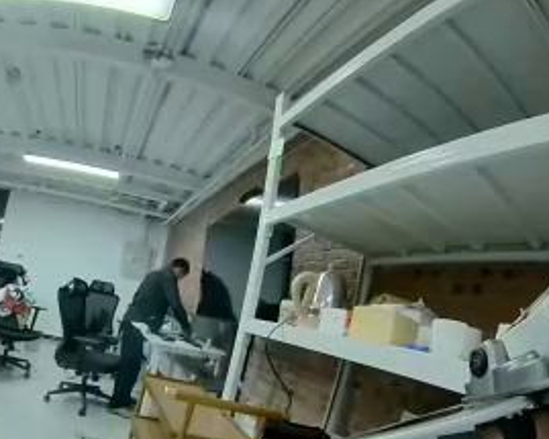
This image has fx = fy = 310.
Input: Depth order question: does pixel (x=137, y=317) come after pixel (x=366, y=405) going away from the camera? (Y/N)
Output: Y
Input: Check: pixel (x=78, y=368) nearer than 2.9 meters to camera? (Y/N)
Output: Y
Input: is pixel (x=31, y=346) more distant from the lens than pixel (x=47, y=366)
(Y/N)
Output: Y
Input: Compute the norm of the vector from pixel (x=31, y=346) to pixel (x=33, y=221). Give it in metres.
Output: approx. 2.01 meters
